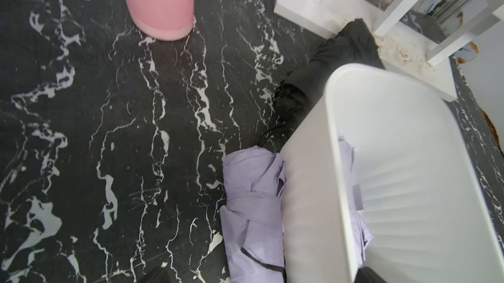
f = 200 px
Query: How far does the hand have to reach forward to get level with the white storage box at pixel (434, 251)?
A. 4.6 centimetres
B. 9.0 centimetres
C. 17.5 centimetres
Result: B
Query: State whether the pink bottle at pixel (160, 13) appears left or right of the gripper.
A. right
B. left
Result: B
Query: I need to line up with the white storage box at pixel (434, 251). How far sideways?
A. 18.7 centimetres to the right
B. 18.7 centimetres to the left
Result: A
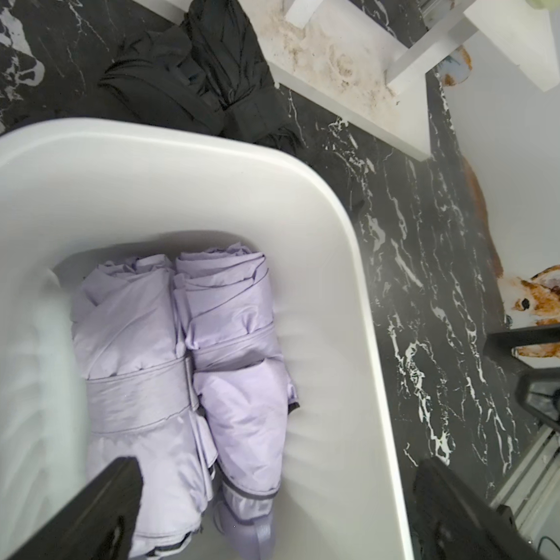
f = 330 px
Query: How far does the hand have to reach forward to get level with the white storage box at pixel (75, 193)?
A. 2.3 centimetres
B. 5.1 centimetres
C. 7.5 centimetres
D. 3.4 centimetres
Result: C
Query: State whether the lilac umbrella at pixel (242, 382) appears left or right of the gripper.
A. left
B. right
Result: A
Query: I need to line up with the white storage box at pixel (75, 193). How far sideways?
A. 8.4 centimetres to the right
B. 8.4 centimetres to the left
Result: B
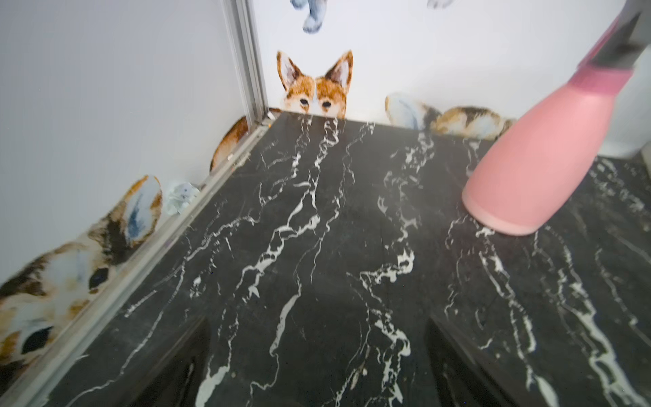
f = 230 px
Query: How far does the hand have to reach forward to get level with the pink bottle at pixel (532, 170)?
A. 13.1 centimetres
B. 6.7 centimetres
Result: A
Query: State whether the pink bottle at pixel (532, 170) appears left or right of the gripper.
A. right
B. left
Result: A
